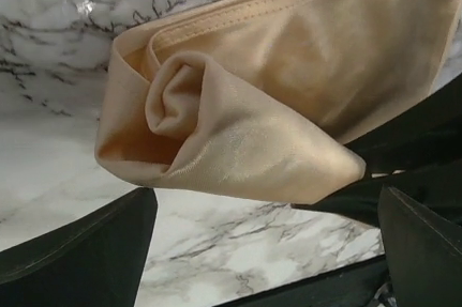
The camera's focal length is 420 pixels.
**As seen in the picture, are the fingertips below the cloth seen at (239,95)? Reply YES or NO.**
YES

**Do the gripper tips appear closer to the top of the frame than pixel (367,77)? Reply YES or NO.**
NO

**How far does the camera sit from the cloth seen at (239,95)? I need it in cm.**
13.7 cm

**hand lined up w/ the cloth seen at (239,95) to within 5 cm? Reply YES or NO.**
YES

